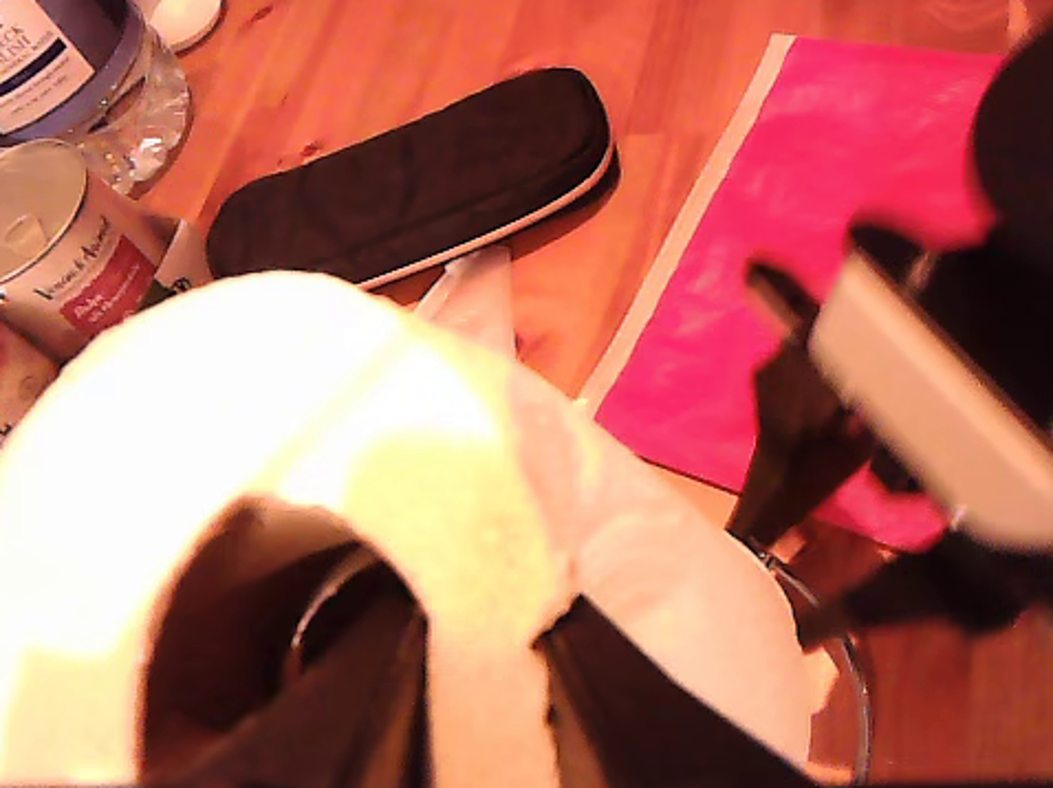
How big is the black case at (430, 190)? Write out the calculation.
Actual size ≈ 23.4 cm
Opposite edges: (214, 277), (609, 119)
Apparent size = √((609 − 214)² + (277 − 119)²) = 425 px
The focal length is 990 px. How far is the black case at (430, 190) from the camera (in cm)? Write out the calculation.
Depth = focal length × actual size / apparent size = 990 × 23.4 / 425 = 54.5 cm
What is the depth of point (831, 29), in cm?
54.9
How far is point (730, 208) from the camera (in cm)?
51.0
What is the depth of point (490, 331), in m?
0.525
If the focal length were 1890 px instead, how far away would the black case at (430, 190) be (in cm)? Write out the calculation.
Depth = focal length × actual size / apparent size = 1890 × 23.4 / 425 = 104.1 cm
